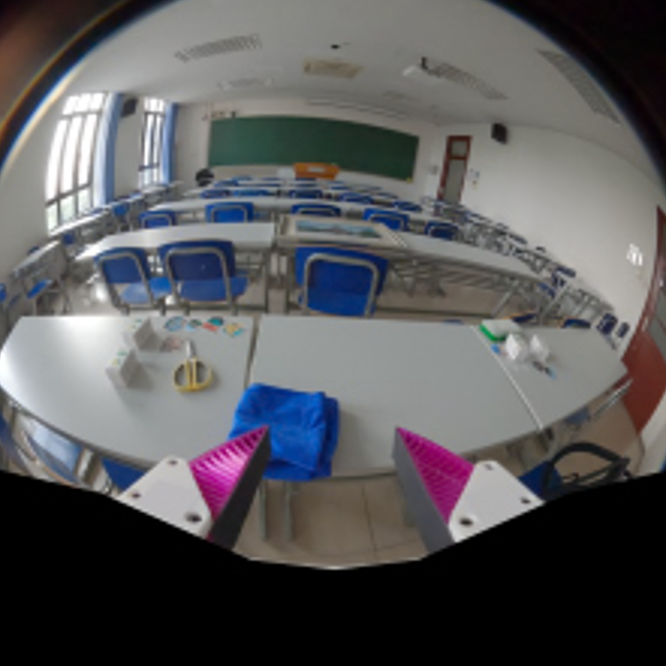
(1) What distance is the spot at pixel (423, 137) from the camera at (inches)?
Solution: Maybe 218.3 inches.
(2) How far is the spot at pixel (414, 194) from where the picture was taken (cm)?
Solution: It's 666.9 centimeters away.
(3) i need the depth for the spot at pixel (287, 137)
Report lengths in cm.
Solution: About 512.9 centimeters from the camera.
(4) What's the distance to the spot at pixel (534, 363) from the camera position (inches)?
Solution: It's roughly 24.1 inches from the lens.
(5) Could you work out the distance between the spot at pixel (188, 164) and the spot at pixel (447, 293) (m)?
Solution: About 6.766 meters.
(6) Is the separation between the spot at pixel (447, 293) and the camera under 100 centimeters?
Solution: nope
